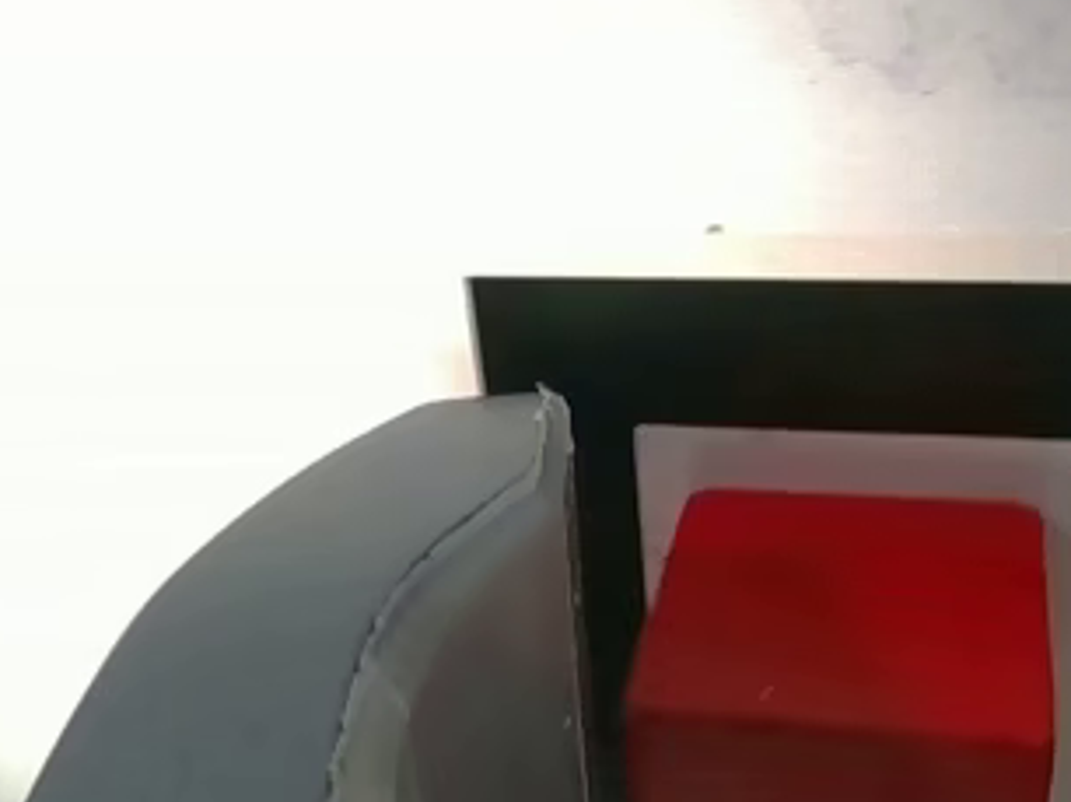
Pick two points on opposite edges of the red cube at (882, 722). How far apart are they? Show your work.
True size: about 3.9 cm
Edge pixels: (627, 713), (1050, 729)
Size in pixels = sqrt((1050 - 627)^2 + (729 - 713)^2) = 423 px
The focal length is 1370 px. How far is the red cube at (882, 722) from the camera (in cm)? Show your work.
Distance from the camera = focal length * true size / size in pixels = 1370 * 3.9 / 423 = 12.6 cm
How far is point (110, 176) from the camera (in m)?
0.157
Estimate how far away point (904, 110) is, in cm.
13.1
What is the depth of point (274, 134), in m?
0.149
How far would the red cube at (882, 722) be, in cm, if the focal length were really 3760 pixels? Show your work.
Distance from the camera = focal length * true size / size in pixels = 3760 * 3.9 / 423 = 34.7 cm
